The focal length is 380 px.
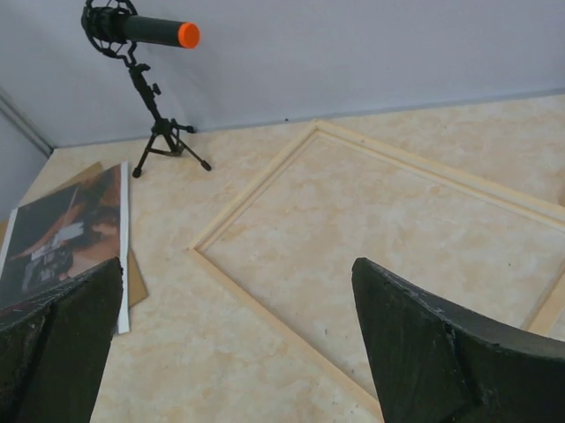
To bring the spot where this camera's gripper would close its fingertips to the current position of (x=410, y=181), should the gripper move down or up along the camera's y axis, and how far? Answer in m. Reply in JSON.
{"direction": "up", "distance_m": 0.065}

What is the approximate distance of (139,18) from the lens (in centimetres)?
53.9

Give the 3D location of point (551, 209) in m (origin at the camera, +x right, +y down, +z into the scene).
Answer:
(0.331, -0.003, 0.500)

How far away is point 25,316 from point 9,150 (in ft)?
3.258

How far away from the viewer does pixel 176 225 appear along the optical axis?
654mm

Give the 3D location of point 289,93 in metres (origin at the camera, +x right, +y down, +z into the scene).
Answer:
(0.011, -0.220, 0.719)

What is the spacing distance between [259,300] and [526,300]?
31.7 cm

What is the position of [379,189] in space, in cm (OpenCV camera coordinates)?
(14.4, -3.3, 59.2)

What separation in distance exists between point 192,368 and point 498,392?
19.19 inches

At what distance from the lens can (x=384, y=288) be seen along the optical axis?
0.120 meters

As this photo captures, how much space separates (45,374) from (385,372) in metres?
0.094

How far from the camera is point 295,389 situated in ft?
1.475

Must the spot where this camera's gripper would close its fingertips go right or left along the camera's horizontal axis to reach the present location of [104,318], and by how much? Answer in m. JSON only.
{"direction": "left", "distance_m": 0.041}

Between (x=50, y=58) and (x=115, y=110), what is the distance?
157 millimetres

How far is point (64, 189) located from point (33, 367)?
0.832m

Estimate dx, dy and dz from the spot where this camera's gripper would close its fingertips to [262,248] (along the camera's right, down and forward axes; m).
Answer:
(-0.014, 0.035, 0.433)

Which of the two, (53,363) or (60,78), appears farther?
(60,78)

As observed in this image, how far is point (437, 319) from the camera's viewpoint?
0.297ft

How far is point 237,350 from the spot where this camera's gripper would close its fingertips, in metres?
0.384

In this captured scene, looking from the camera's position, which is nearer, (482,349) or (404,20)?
(482,349)

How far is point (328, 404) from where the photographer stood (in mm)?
432

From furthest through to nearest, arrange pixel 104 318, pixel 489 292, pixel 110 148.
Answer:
pixel 110 148
pixel 489 292
pixel 104 318

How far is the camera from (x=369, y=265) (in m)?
0.137

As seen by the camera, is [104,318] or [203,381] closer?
[104,318]

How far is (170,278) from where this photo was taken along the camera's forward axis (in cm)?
58.9

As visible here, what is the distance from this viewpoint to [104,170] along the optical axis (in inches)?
31.75

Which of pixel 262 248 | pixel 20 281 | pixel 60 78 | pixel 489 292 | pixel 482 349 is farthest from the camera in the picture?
pixel 60 78
